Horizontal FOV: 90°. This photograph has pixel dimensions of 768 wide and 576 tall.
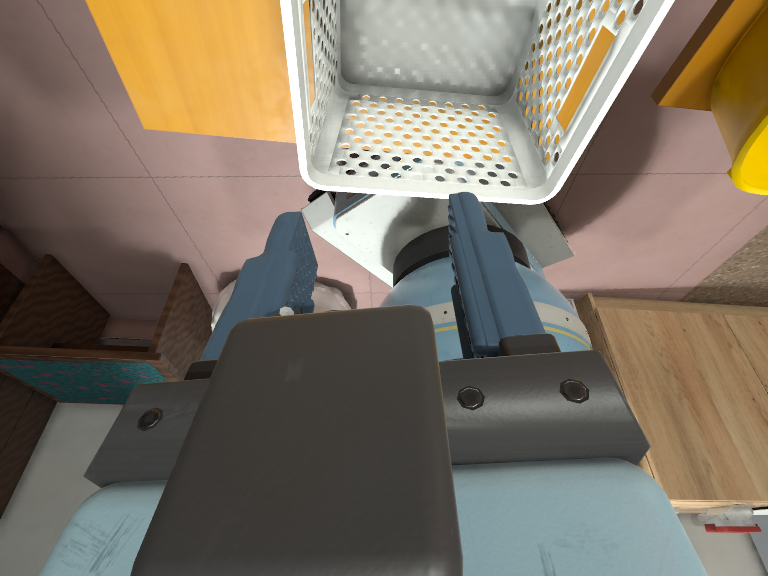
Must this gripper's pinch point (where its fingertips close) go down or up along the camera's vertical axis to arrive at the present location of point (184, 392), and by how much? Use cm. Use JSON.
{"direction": "down", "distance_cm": 4.4}

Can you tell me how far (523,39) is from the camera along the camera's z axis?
321 millimetres

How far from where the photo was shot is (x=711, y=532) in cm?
147.2

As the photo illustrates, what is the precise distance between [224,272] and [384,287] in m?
0.627

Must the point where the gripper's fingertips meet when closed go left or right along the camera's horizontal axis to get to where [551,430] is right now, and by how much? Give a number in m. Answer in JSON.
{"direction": "right", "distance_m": 0.029}

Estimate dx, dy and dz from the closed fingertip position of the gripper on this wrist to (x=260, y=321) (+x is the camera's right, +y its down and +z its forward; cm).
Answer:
(-1.7, 2.8, -9.8)

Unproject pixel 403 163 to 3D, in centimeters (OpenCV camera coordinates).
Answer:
(1.6, -10.1, 30.8)

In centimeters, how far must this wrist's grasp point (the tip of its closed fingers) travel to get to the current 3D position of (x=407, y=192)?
14.9

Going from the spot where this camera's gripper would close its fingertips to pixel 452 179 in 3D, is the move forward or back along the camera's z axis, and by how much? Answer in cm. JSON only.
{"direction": "forward", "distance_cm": 14.8}

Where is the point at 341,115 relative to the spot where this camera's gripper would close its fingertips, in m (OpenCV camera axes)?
(-0.034, -0.126, 0.172)

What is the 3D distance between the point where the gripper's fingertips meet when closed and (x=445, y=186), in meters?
0.162

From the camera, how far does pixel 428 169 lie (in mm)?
816

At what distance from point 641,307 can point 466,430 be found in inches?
73.81

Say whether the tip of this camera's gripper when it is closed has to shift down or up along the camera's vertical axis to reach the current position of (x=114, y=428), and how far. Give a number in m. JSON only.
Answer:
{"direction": "down", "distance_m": 0.050}

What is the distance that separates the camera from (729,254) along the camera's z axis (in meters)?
1.378

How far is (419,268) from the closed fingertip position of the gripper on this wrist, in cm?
76.0

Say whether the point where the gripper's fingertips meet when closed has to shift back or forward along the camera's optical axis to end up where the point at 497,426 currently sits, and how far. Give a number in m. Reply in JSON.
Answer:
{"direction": "back", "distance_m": 0.093}

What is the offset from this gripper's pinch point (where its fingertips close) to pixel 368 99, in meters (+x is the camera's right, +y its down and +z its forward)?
(-0.012, -0.147, 0.187)

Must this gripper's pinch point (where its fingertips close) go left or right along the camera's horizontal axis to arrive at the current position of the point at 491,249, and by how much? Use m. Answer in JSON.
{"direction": "right", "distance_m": 0.034}

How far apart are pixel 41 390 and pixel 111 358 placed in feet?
1.688
